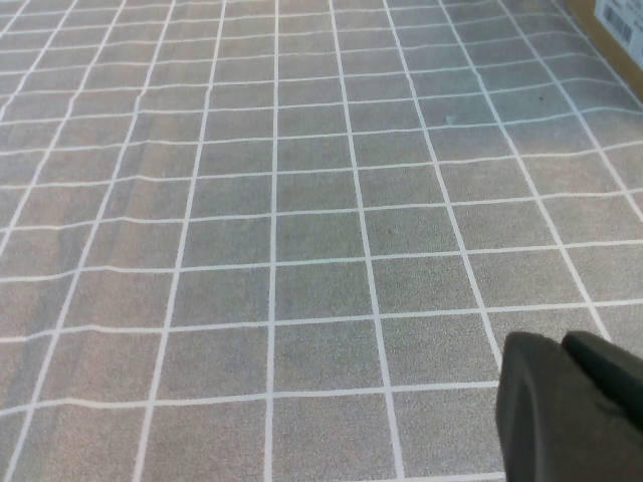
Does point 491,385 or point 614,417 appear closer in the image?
point 614,417

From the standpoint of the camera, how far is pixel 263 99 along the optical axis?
433 mm

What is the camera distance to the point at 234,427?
24.3 cm

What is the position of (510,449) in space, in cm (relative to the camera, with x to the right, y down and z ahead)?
(2.3, 2.4, 7.5)

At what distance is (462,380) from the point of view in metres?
0.25

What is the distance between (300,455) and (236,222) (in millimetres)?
146

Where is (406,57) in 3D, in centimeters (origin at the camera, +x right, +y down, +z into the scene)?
(6.7, -15.1, 46.9)

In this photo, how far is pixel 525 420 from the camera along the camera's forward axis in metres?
0.08

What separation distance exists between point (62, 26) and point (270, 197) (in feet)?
1.09

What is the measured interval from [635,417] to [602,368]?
15mm

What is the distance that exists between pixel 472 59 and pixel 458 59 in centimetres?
1.0

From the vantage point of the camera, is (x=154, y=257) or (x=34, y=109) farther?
(x=34, y=109)

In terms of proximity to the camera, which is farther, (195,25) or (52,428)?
(195,25)

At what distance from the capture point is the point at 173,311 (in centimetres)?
29.0

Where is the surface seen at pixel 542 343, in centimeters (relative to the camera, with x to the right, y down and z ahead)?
(3.8, 1.5, 10.4)

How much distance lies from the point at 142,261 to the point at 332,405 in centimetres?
13.2

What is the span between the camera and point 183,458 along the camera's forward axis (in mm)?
234

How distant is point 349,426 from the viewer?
0.24 m

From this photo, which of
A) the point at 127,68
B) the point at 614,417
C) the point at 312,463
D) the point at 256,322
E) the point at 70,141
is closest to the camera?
the point at 614,417

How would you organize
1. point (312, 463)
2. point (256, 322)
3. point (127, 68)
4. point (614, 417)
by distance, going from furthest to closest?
point (127, 68) → point (256, 322) → point (312, 463) → point (614, 417)

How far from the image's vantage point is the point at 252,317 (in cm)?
28.5

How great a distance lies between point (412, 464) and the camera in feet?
0.75

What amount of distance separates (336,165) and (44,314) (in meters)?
0.18
